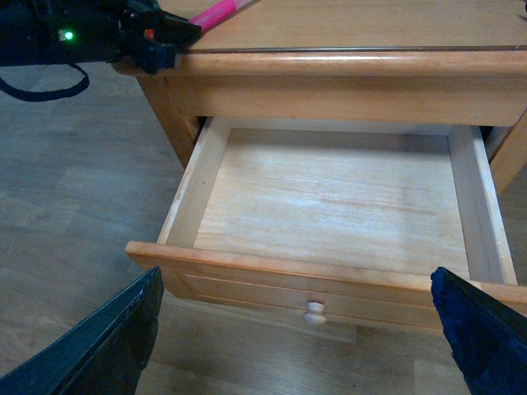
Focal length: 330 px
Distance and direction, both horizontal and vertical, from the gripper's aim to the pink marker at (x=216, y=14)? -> Left by 0.061 m / up by 0.069 m
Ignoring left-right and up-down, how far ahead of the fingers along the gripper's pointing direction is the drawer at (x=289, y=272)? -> 0.140 m
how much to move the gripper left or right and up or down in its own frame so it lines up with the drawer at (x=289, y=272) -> Right by 0.014 m / down by 0.127 m
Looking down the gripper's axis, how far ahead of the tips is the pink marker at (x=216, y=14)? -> 0.331 m
